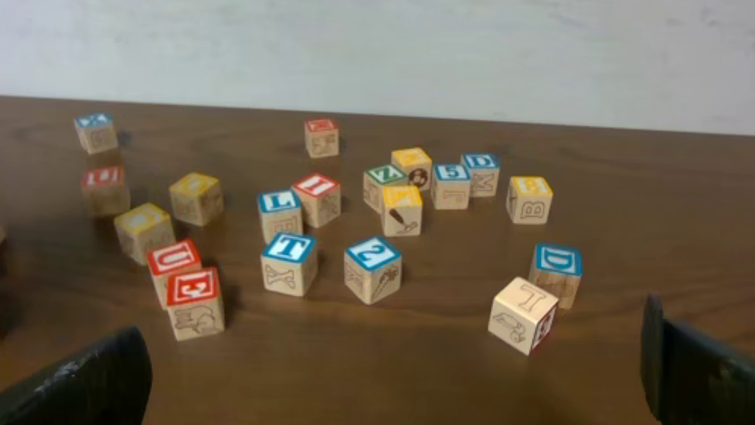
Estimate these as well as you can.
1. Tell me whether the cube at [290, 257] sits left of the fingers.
yes
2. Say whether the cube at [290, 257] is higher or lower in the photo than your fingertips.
The cube at [290, 257] is higher in the photo.
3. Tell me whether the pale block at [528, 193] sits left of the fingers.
no
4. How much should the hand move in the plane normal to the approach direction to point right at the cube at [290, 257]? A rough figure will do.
The gripper should go 7 centimeters left and 11 centimeters down.
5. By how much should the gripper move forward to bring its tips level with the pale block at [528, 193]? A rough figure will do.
The pale block at [528, 193] is 31 centimeters ahead.
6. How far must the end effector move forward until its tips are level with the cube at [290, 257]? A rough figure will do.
21 centimeters ahead.
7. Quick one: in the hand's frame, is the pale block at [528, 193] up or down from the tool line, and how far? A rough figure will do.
You'd move 10 centimeters down.
